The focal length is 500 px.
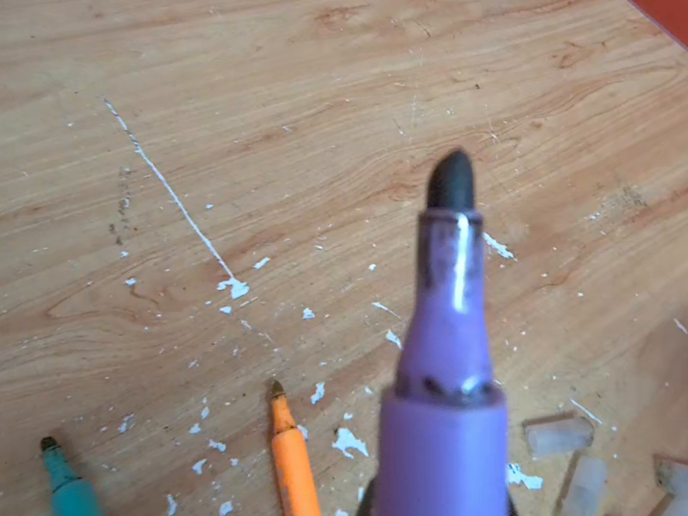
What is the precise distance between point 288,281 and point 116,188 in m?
0.125

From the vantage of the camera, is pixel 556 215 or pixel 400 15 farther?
pixel 400 15

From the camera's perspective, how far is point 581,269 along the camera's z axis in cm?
34.2

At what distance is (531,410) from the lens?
0.948 feet

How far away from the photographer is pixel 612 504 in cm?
26.6

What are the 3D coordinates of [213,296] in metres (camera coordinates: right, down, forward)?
(-0.072, 0.019, 0.312)

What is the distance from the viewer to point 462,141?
0.395 meters

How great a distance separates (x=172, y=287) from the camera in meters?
0.313

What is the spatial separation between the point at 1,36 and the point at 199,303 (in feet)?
0.857

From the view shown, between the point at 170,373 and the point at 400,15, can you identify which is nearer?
the point at 170,373

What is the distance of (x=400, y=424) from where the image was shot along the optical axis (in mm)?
54

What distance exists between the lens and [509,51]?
46.4cm

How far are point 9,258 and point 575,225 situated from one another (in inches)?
14.33

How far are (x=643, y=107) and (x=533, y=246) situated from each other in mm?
223

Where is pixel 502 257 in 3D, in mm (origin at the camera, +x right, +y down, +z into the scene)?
(113, -1, 341)

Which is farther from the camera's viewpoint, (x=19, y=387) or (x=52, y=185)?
(x=52, y=185)

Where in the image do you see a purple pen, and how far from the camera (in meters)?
[444,328], 0.054 meters

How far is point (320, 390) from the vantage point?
288mm
